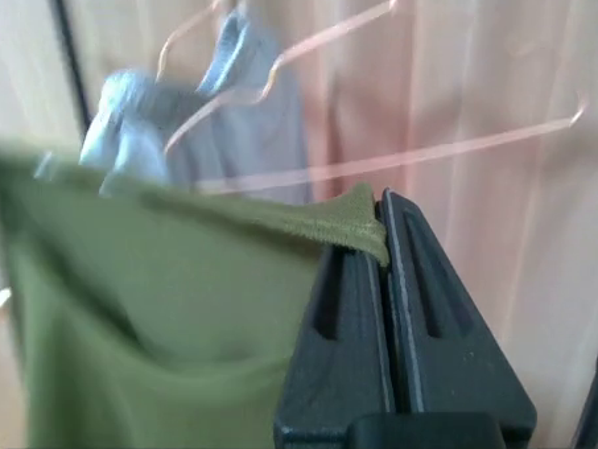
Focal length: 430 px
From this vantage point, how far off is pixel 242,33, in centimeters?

56.4 centimeters

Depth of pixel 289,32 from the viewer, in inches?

24.9 inches

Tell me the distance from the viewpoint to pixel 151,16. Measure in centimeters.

79.1 centimeters

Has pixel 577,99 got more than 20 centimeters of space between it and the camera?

Yes

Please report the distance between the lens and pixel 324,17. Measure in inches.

23.4 inches

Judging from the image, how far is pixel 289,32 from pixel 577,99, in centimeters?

40.0 centimeters

